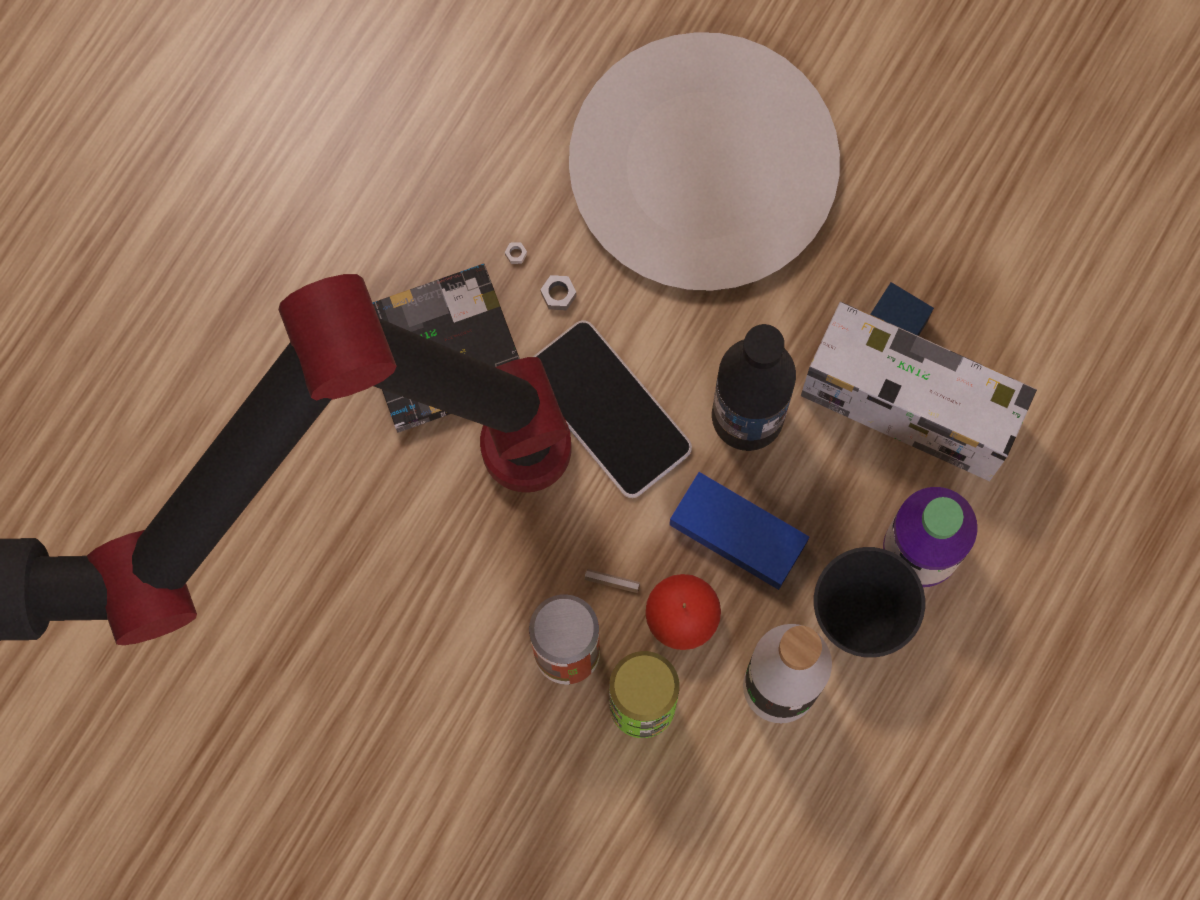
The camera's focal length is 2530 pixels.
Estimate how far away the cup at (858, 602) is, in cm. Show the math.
True span ≈ 8.7 cm
Edges: (814, 602), (924, 602)
Span in pixels = 924 − 814 = 110 px
Depth = focal length × true span / span in pixels = 2530 × 8.7 / 110 = 200.1 cm
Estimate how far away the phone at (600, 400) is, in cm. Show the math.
True span ≈ 14.5 cm
Edges: (552, 342), (663, 475)
Span in pixels = √((663 − 552)² + (475 − 342)²) = 173 px
Depth = focal length × true span / span in pixels = 2530 × 14.5 / 173 = 212.1 cm
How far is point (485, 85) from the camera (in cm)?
214.8
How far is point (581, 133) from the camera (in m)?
2.12
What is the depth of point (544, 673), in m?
2.02
